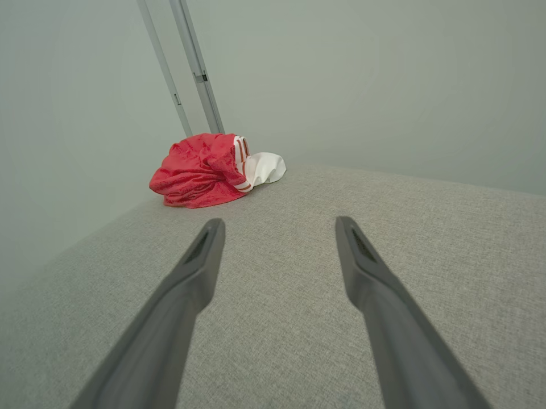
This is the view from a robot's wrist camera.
[request] what is distance of the garment near (x=210, y=171) to the camera
Use a full sentence.
[reply] The garment near (x=210, y=171) is at a depth of 42.1 centimetres.
[request] Measure the garment near (x=210, y=171) for me, longest side. Use a full sentence.
[reply] The true length of the garment near (x=210, y=171), not its pixel size, is 20.2 centimetres.
